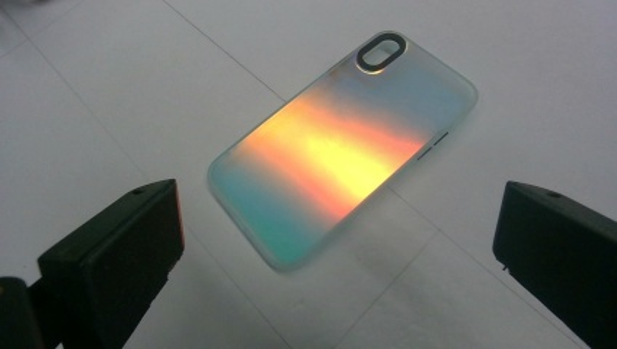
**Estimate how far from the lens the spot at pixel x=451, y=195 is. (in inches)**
Depth: 6.6 inches.

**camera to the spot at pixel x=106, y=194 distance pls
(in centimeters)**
It's roughly 18.7 centimeters from the lens.

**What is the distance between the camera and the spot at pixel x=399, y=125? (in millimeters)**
Roughly 183 millimeters from the viewpoint.

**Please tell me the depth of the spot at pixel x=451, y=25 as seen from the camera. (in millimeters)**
It's about 204 millimeters away.

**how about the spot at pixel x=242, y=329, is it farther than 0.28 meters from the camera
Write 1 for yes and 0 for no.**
0

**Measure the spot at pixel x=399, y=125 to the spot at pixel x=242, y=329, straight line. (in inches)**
5.4 inches

